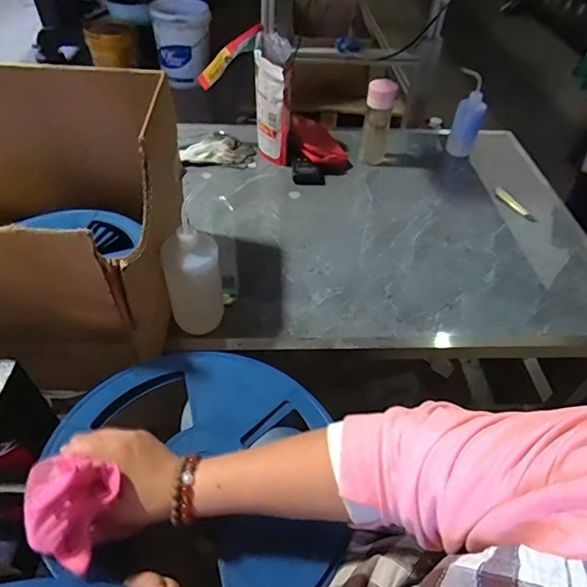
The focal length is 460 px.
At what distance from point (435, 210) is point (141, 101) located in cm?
71.7

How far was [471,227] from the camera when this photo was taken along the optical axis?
1084 mm

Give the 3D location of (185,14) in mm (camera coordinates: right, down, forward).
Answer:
(-561, -1450, 2360)

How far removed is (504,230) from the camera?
1090mm

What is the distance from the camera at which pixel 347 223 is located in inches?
42.28

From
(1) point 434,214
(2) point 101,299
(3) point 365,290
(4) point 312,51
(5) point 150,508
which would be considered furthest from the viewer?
(4) point 312,51

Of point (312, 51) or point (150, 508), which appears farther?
point (312, 51)

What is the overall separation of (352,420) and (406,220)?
766 millimetres

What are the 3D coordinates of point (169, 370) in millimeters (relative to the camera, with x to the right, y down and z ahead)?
(-159, 99, 587)

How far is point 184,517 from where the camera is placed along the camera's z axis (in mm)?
404

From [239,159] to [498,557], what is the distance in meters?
1.10

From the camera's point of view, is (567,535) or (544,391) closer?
(567,535)

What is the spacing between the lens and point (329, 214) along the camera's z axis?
1.10m

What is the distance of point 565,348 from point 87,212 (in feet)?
3.14

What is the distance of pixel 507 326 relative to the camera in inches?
34.68

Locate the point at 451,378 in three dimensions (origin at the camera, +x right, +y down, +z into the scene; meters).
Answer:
(0.468, 0.252, 1.341)

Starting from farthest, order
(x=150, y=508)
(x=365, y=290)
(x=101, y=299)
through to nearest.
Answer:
(x=365, y=290) → (x=101, y=299) → (x=150, y=508)

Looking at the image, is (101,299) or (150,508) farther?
(101,299)

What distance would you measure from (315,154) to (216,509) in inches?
36.21

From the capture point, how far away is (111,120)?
0.85m

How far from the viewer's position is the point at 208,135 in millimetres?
1255

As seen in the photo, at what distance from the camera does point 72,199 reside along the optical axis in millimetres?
1012

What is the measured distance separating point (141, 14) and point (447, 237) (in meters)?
2.25
